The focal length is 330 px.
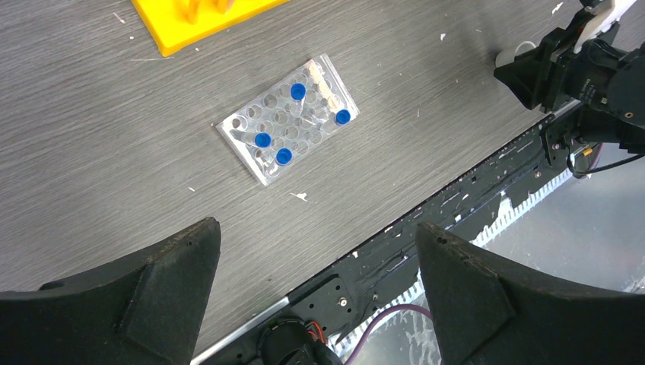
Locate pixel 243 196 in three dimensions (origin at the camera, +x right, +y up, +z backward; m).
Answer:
(-0.086, -0.013, -0.360)

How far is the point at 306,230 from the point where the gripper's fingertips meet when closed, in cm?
25.1

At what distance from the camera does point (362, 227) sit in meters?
0.429

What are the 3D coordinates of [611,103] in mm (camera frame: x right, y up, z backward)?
(288, 81, -324)

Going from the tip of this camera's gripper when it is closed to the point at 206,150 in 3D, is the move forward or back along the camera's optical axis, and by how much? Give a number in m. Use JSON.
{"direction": "forward", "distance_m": 0.187}

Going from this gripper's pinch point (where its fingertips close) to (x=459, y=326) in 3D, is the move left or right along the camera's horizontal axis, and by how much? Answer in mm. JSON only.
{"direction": "right", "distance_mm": 45}

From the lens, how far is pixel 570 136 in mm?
556

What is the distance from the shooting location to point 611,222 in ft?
2.196

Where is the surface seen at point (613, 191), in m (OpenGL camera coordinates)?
(0.587, -0.013, -0.655)

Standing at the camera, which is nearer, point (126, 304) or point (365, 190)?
point (126, 304)

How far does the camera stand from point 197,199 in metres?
0.341

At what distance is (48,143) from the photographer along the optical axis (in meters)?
0.283

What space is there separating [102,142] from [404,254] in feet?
1.254

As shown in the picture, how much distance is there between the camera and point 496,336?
0.265ft

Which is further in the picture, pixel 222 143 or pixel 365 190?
pixel 365 190

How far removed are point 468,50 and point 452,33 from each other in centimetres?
3.8

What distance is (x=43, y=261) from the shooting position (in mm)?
296

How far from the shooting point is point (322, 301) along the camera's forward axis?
0.416 m

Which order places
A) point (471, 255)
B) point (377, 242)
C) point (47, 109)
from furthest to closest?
point (377, 242) > point (47, 109) > point (471, 255)

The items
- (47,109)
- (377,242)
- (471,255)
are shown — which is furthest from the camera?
(377,242)

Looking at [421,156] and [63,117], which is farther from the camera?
[421,156]

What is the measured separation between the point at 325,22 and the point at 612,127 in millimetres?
487

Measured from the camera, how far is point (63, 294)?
6.1cm

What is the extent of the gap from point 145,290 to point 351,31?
1.199 feet

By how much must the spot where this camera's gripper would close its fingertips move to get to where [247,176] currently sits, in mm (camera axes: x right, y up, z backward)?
(-79, 26, -209)

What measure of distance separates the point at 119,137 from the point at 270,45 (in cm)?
17.4

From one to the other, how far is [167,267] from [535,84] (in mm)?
439
